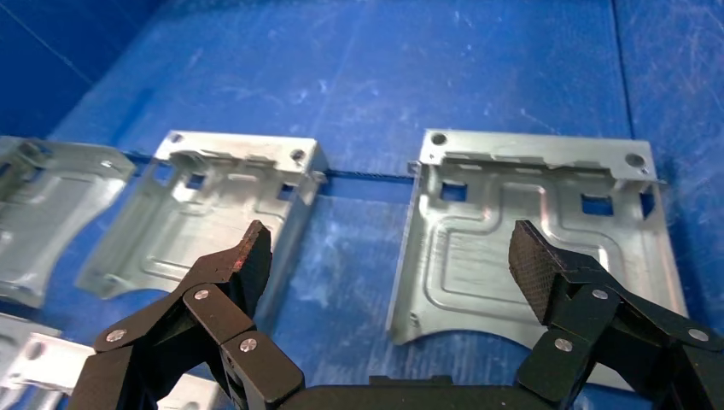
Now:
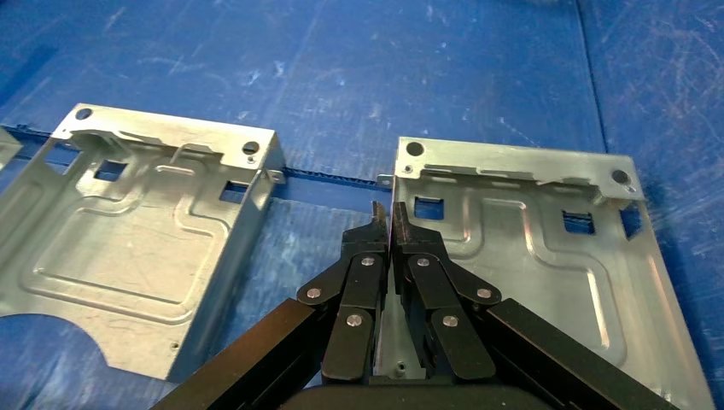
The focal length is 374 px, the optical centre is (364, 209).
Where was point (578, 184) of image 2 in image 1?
[591, 168]
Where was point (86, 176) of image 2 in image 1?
[180, 186]
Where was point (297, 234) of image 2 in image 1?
[338, 223]
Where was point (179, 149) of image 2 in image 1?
[244, 160]
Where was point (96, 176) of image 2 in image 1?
[187, 186]
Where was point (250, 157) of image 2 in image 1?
[297, 162]
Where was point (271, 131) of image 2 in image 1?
[313, 140]
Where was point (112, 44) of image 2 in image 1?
[193, 81]
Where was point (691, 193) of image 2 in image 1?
[700, 165]
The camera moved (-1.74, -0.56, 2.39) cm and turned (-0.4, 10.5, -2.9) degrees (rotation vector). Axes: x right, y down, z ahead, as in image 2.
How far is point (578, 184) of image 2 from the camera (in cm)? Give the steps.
Same point in image 1: (591, 168)
Lens distortion: small
Corrected for the turn = (591, 168) rotated by (0.4, -10.5, 2.9) degrees = (507, 178)
Parallax in x = 507 - 578 = -71 px
Pixels from centre = 507 - 364 = 143 px
Depth = (focal length * move right - pixels from centre * move ahead) / parallax = (374 * (-1.74) - 143 * 2.39) / (-71) = (-650.76 - 341.77) / (-71) = -992.53 / (-71) = 14.0 cm
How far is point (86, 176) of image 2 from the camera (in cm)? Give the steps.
Same point in image 1: (180, 186)
Lens distortion: small
Corrected for the turn = (180, 186) rotated by (0.4, -10.5, 2.9) degrees = (87, 168)
Parallax in y = 168 - 176 = -8 px, too small to triangulate
Depth: about 15.2 cm
